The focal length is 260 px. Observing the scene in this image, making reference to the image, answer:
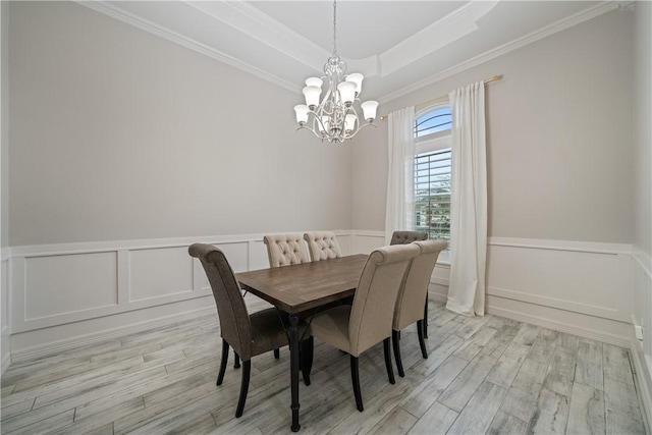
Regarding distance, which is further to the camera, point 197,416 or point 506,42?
point 506,42

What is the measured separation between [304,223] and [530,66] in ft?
11.0

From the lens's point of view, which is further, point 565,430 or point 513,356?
point 513,356

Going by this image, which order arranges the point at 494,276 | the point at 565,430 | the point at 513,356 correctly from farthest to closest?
the point at 494,276
the point at 513,356
the point at 565,430

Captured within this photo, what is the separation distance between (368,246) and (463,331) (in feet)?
6.94

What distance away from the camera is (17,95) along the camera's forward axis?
208cm

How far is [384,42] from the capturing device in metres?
3.27

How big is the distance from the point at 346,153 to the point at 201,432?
4164 mm

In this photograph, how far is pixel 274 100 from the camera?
12.1 ft

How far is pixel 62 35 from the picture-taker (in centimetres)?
226

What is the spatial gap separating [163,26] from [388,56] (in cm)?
268

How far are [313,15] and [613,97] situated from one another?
302 cm

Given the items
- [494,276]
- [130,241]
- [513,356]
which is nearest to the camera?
[513,356]

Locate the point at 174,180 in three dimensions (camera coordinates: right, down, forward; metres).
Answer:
(-1.68, -0.41, 2.86)

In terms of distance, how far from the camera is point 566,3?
2383 millimetres

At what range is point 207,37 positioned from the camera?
9.39 feet

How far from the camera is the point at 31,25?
2131 mm

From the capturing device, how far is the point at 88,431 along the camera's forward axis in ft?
4.65

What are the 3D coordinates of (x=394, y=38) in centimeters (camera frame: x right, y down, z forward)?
(86, -224, 320)

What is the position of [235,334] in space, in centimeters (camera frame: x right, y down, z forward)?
(-53, 69, 152)

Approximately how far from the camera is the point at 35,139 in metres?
2.15

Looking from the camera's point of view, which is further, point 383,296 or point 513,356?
point 513,356

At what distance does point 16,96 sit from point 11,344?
201 cm
